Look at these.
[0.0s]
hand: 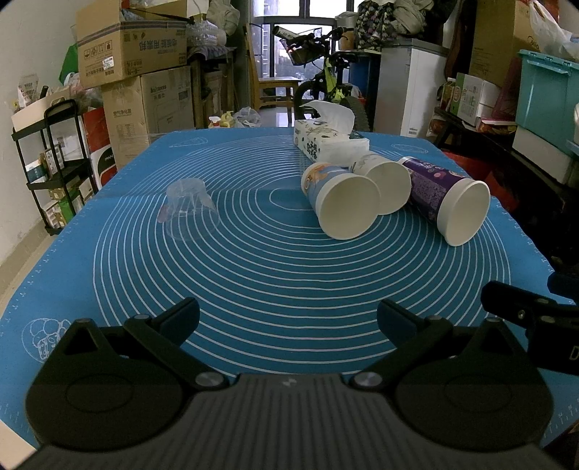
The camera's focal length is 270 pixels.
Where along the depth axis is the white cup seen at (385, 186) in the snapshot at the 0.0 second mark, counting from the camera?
29.7 cm
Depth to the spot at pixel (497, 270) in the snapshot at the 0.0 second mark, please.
23.9 cm
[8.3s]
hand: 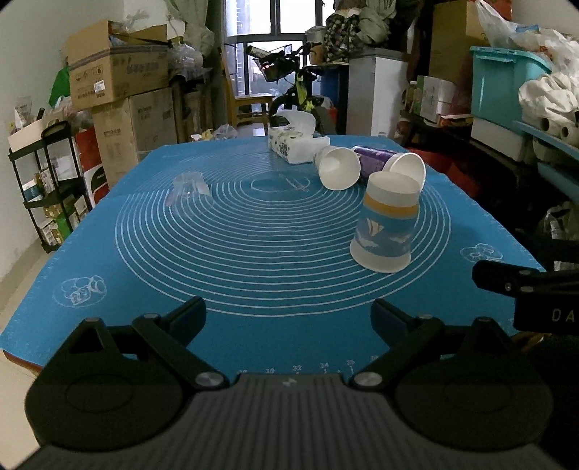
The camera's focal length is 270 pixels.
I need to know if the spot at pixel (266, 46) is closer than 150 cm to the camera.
nope
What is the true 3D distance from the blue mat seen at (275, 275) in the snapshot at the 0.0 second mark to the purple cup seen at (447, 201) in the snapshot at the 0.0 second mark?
19.0 cm
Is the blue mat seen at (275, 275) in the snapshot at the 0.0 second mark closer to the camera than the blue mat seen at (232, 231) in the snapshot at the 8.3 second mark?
yep
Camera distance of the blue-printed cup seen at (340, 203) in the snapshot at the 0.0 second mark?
25.4 cm
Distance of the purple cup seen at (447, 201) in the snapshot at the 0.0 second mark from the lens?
24.5 cm
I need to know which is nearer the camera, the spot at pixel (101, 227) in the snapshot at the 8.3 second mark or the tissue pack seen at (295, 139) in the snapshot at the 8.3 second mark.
the spot at pixel (101, 227) in the snapshot at the 8.3 second mark
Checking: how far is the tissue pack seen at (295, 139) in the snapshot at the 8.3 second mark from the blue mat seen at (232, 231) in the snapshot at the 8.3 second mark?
25.8 cm
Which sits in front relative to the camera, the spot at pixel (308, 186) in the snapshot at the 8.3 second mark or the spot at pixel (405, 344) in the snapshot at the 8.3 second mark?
the spot at pixel (405, 344) in the snapshot at the 8.3 second mark
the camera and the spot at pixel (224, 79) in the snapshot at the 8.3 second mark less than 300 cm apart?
yep
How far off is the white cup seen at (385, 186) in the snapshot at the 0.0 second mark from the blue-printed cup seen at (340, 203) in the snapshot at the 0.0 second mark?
8.1 cm
